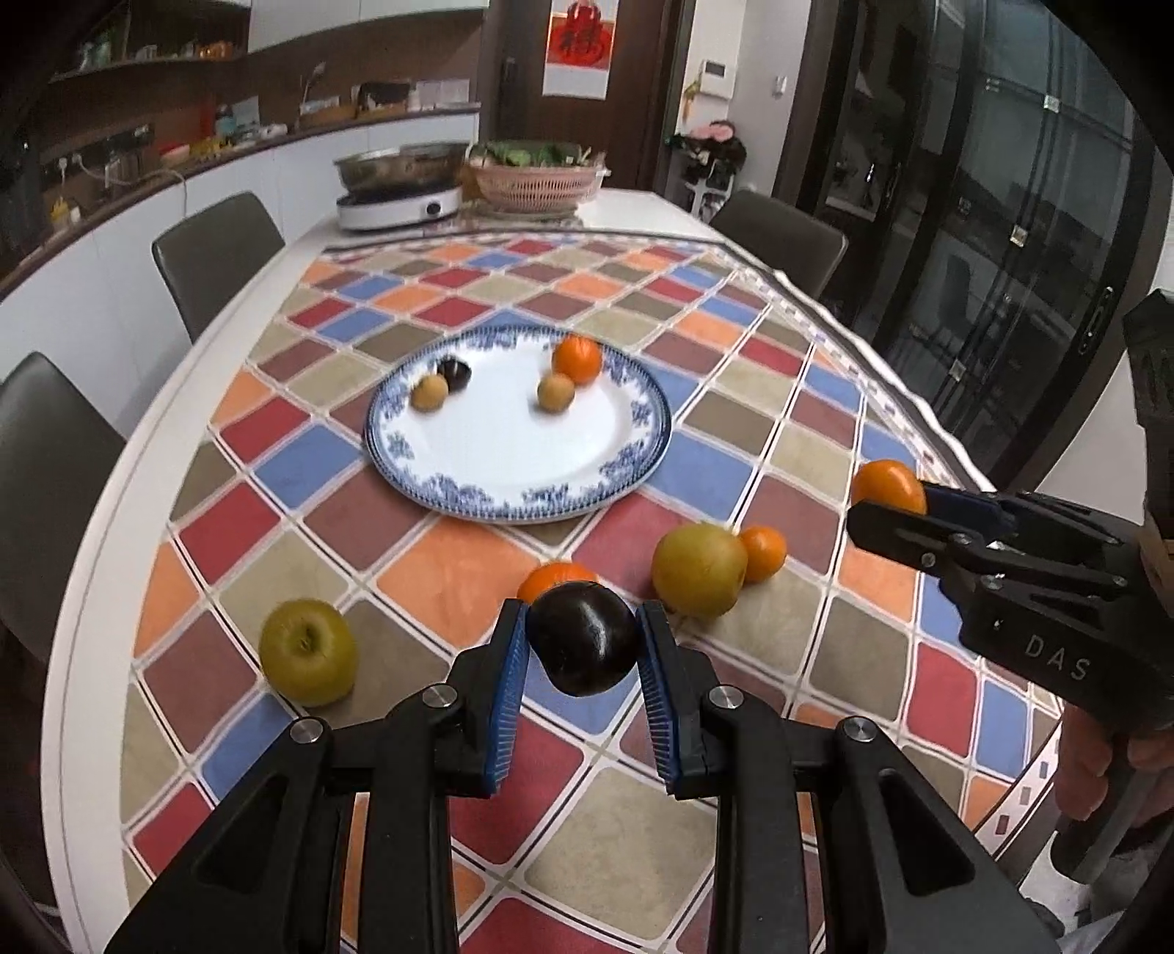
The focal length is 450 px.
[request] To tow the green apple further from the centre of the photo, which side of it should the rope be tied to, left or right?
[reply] left
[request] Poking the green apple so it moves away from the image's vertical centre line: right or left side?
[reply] right
